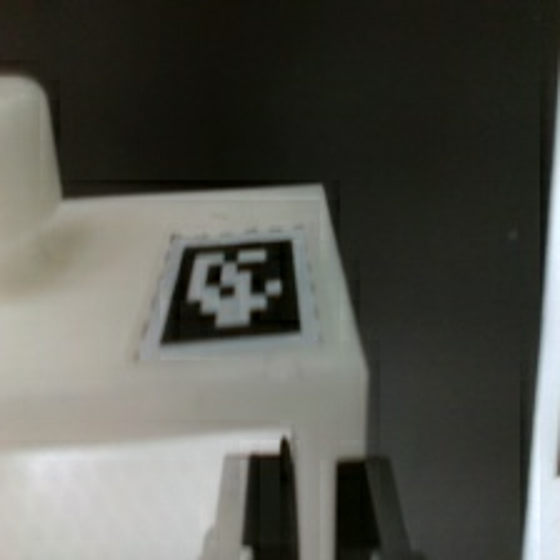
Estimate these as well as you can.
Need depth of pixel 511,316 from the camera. 16.7 cm
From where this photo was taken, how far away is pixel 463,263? 16.3 cm
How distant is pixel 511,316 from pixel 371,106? 7.8 cm
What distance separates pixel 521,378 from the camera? 17.1 cm
